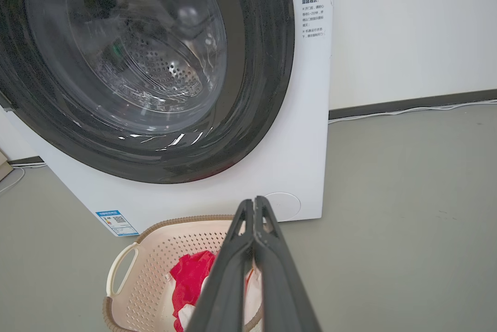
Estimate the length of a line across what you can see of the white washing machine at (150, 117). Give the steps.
Physical size ~ 58.3 cm
Opposite edges: (8, 117), (327, 117)
Size in the image = 327 - 8 = 319 px
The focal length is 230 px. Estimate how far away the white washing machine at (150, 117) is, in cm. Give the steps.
Depth = focal length * physical size / size in the image = 230 * 58.3 / 319 = 42.0 cm
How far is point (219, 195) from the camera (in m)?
0.54
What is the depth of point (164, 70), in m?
0.41
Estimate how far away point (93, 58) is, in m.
0.39
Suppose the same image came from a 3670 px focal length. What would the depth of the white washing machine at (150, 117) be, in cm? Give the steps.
Depth = focal length * physical size / size in the image = 3670 * 58.3 / 319 = 670.7 cm
